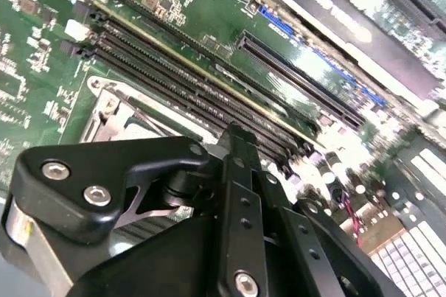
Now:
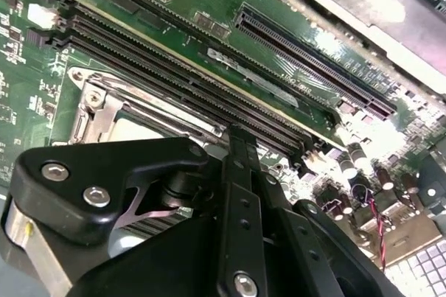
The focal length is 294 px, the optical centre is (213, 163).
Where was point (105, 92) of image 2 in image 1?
[119, 100]
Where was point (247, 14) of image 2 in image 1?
[248, 38]
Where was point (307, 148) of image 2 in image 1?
[293, 153]
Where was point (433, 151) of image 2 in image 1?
[395, 159]
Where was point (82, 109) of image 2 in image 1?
[95, 114]
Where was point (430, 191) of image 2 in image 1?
[394, 194]
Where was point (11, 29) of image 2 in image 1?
[41, 41]
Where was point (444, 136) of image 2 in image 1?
[403, 147]
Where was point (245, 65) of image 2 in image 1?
[244, 80]
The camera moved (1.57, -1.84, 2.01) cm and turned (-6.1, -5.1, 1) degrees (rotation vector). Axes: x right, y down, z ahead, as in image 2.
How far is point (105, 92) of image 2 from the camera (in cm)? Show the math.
Match in image 1: (119, 100)
Lens distortion: small
With the camera's turn undone = (119, 100) rotated by (6.1, 5.1, -1) degrees = (144, 70)
Disparity in x = 144 − 105 = 39 px
Pixels from centre = 144 − 213 = -69 px
Depth = (focal length × move right − pixels from centre × move ahead) / disparity = (294 × 1.57 − (-69) × 2.01) / 39 = (461.58 − (-138.69)) / 39 = 600.27 / 39 = 15.4 cm
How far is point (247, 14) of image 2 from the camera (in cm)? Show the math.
Match in image 1: (248, 38)
Lens distortion: small
With the camera's turn undone = (248, 38) rotated by (6.1, 5.1, -1) degrees = (275, -4)
Disparity in x = 275 − 247 = 28 px
Pixels from centre = 275 − 213 = 62 px
Depth = (focal length × move right − pixels from centre × move ahead) / disparity = (294 × 1.57 − 62 × 2.01) / 28 = (461.58 − 124.62) / 28 = 336.96 / 28 = 12.0 cm
